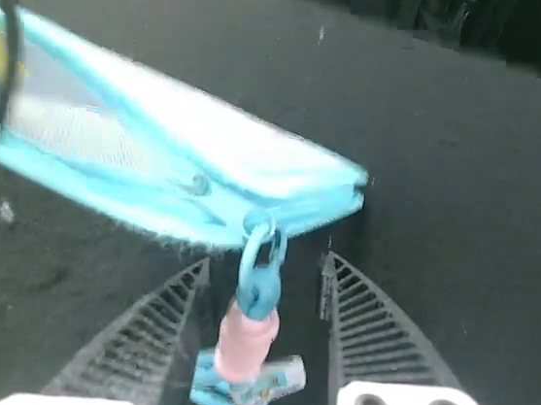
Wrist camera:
> Find the depth of pixel column 366, row 306. I need it in m. Digits only.
0.108
> Between pixel column 534, row 90 and pixel column 517, row 394, what's the distance in m? Digits only.
0.236
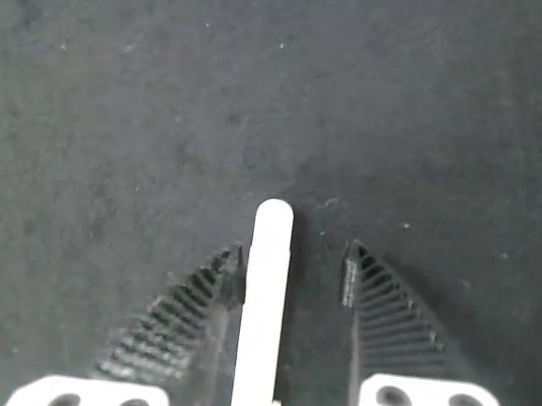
> Find the depth of the white pen seen at column 266, row 299. I need it in m. Digits only.
0.136
> Between the white pen seen at column 266, row 299 and pixel column 39, row 165, what's the distance in m? Digits only.
0.092
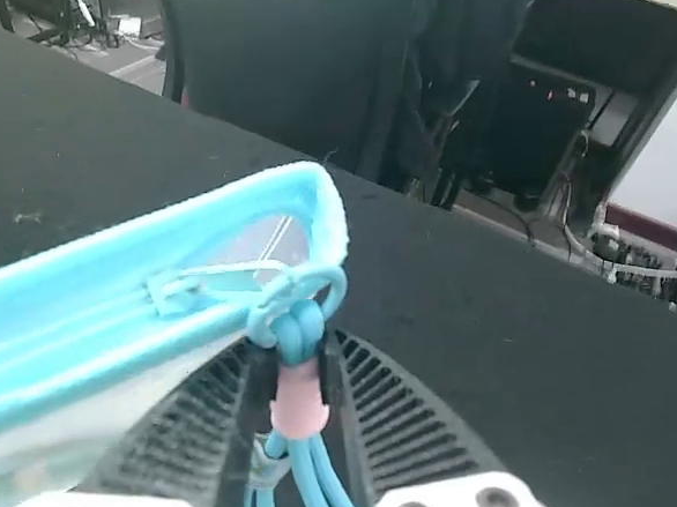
> Find the depth of pixel column 513, row 263. I need it in m. Digits only.
0.399
> Between pixel column 513, row 263 and the pink bead seen at column 296, row 416, what's the distance in m? Digits only.
0.308
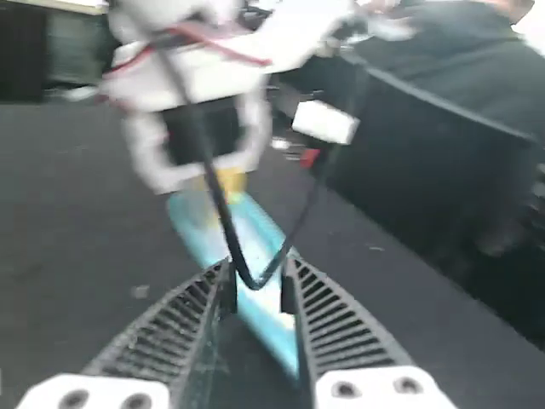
> Find the depth of pixel column 396, row 163. I need it in m. Digits only.
0.767
> Between pixel column 444, row 150 and pixel column 113, row 232, what's the distance in m? Digits only.
0.582
